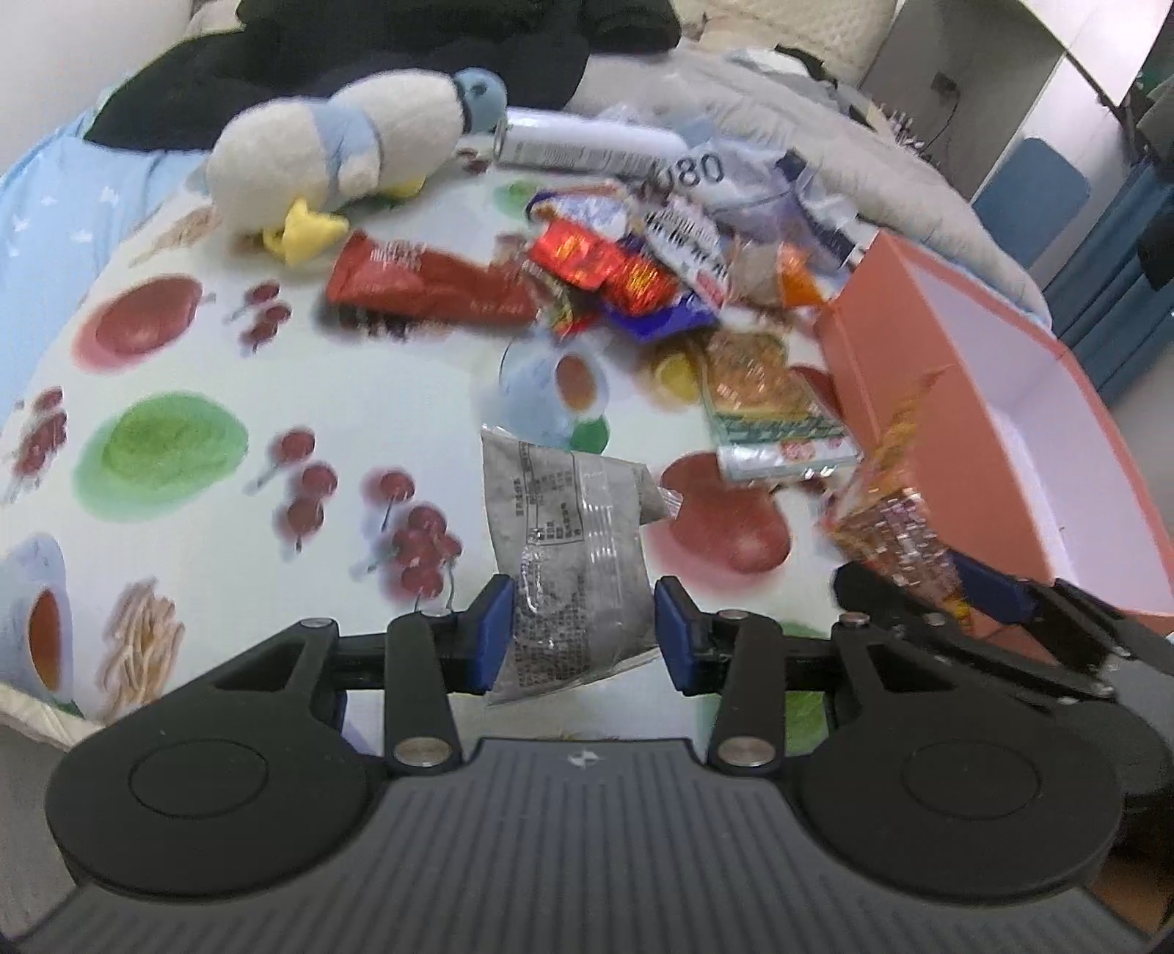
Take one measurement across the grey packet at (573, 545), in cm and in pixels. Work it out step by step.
Actual size ≈ 7.1 cm
Edges: (572, 451), (576, 686)
Apparent size = √((576 - 572)² + (686 - 451)²) = 235 px
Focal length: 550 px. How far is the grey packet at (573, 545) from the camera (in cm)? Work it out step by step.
Distance = focal length × actual size / apparent size = 550 × 7.1 / 235 = 16.6 cm
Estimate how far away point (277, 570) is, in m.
0.220
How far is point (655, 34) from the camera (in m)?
0.577
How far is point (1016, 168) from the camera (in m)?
1.260
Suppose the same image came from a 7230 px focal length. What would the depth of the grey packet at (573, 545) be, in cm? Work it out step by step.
Distance = focal length × actual size / apparent size = 7230 × 7.1 / 235 = 218.4 cm
